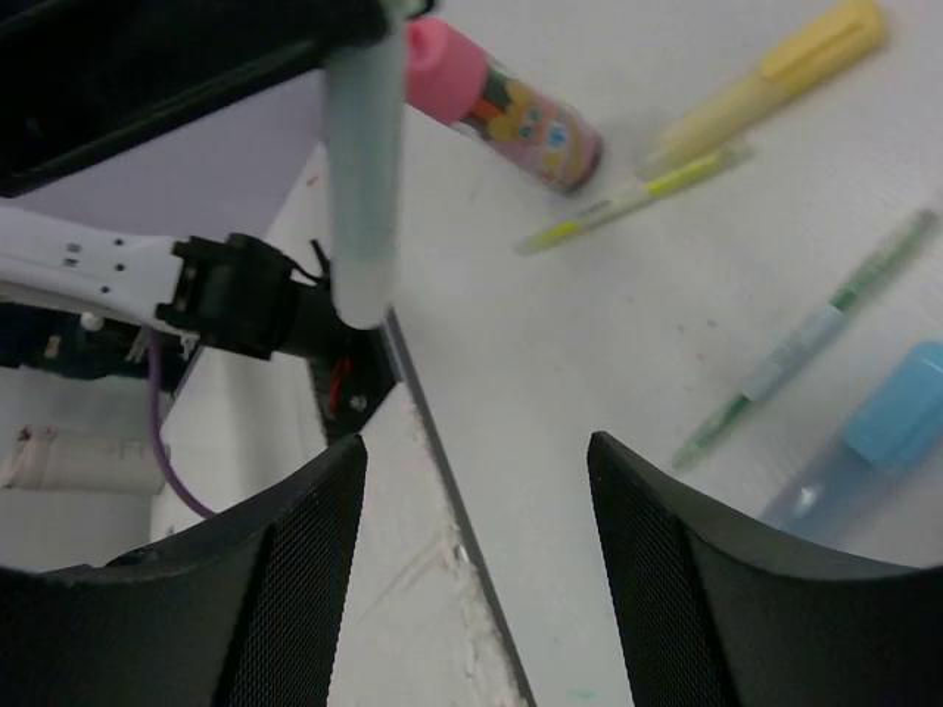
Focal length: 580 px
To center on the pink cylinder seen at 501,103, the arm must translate right.
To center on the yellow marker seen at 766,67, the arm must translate right.
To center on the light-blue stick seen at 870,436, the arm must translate right.
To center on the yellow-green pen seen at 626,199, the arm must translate right.
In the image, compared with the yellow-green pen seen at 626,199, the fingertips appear lower.
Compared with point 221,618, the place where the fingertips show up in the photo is higher.
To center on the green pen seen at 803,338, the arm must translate right.
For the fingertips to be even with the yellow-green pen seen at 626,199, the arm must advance 7.4 in.
